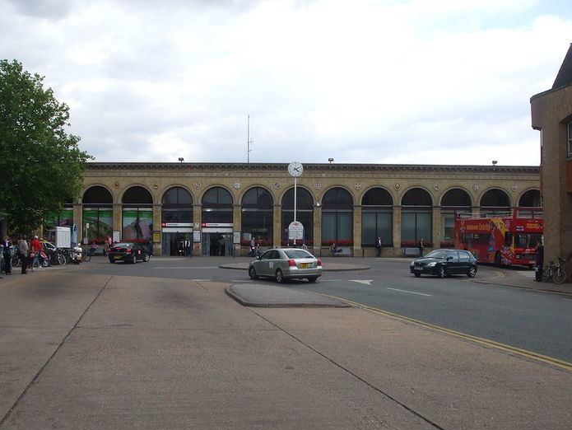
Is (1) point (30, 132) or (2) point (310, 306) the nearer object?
(2) point (310, 306)

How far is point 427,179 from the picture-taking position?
55839mm

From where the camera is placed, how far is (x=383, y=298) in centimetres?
1792

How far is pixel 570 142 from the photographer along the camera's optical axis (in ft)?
82.9

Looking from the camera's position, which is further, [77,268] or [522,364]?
[77,268]

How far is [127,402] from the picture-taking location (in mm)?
6061

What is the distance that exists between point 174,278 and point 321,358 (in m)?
18.5

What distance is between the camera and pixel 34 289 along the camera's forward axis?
726 inches

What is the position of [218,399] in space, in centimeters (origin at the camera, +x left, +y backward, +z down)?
(71, -619, 193)

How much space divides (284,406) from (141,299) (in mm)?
10869

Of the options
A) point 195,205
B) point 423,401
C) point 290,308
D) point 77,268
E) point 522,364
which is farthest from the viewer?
point 195,205

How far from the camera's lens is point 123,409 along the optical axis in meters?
5.80

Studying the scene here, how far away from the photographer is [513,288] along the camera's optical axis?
23493 mm

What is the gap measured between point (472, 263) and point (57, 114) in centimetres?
2473

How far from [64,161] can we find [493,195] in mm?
39280

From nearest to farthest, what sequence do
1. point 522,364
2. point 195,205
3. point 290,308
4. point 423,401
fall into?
point 423,401 → point 522,364 → point 290,308 → point 195,205

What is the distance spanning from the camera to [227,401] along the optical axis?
20.1 feet

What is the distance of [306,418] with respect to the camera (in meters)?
5.60

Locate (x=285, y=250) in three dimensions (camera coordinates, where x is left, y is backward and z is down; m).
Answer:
(0.03, -24.62, 1.45)

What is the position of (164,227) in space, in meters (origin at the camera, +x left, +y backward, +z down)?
(11.20, -54.50, 1.17)

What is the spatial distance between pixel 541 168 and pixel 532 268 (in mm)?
13161

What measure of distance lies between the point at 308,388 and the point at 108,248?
45622mm

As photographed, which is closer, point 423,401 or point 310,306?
point 423,401
